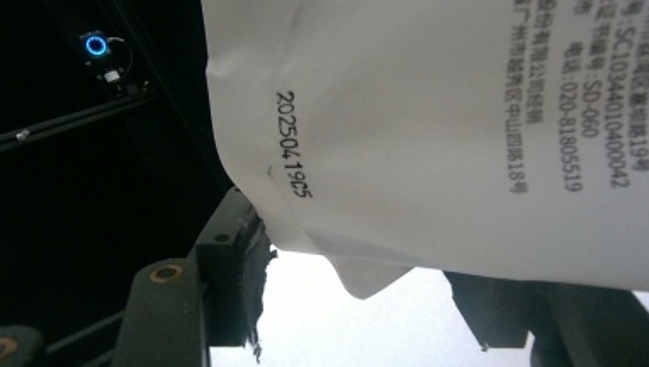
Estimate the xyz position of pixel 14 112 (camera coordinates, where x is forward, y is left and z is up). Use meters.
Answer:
(0.917, 0.783, 0.178)

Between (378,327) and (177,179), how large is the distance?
3.611 feet

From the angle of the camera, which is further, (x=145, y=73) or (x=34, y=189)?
(x=145, y=73)

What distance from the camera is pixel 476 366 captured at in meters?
0.213

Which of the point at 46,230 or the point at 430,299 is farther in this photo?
the point at 46,230

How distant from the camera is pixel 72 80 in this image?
1.042 meters

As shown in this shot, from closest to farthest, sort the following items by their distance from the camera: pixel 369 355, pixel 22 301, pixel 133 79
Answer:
pixel 369 355 → pixel 22 301 → pixel 133 79

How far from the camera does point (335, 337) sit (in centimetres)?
28.8

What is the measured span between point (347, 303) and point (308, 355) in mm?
58

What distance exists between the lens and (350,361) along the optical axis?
26.0 centimetres

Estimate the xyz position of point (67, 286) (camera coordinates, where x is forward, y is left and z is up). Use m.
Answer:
(0.946, 0.670, -0.268)

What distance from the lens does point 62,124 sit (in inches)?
38.88

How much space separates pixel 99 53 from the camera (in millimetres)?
1105

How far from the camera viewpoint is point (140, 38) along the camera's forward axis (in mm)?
1147

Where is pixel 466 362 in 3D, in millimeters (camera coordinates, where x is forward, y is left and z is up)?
(218, -84, -106)

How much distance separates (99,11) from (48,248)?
28.42 inches

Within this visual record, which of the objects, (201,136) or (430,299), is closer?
(430,299)

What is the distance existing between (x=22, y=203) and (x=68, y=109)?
0.285 metres

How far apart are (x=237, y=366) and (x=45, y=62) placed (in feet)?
3.568

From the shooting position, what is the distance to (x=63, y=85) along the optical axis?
40.18 inches

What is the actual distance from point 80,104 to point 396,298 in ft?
3.657

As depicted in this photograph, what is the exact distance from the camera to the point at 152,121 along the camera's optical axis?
3.911ft

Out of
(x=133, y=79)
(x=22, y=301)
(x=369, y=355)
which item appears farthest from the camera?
(x=133, y=79)
